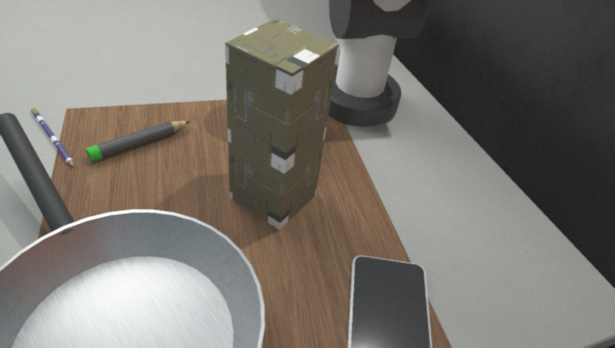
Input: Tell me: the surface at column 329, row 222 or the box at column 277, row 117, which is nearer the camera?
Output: box at column 277, row 117
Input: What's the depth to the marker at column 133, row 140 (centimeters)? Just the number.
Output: 57.8
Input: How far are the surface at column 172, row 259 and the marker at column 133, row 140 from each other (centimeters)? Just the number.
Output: 18.9
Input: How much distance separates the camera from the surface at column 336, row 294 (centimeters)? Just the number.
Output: 46.2
